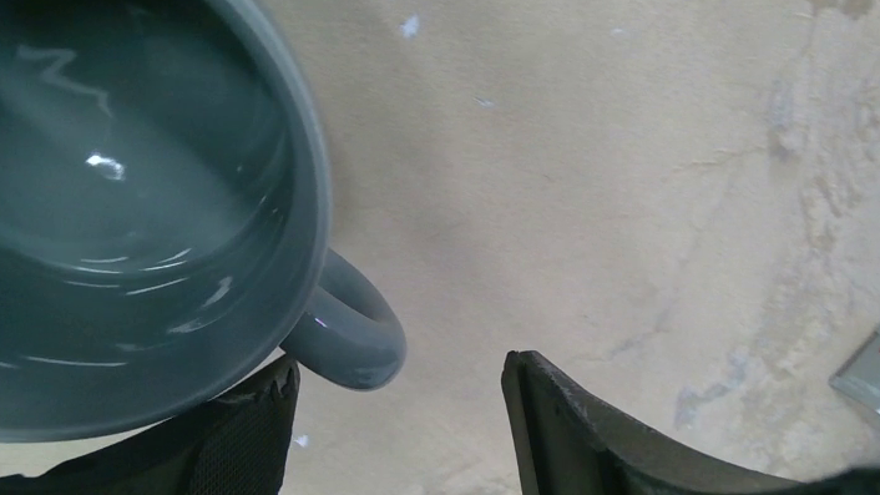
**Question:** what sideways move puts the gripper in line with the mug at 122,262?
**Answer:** I'd say 7.4 centimeters left.

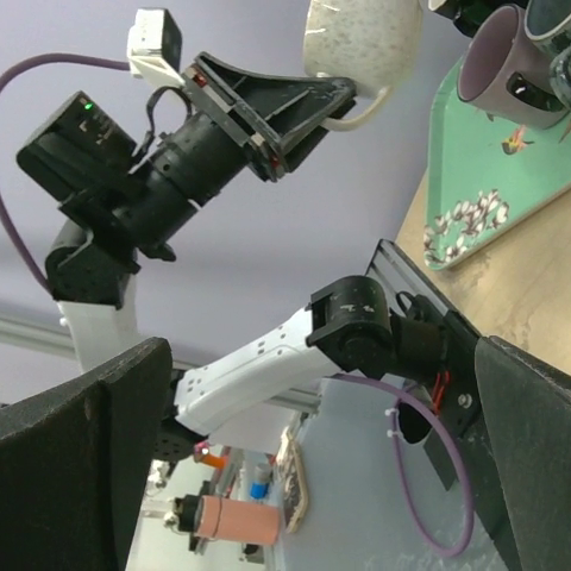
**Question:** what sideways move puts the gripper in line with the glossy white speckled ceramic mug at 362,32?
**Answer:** I'd say 2.7 centimeters right.

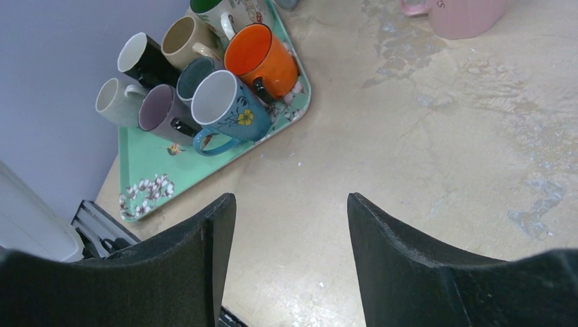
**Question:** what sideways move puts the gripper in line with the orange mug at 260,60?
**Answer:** I'd say 4.9 centimeters left.

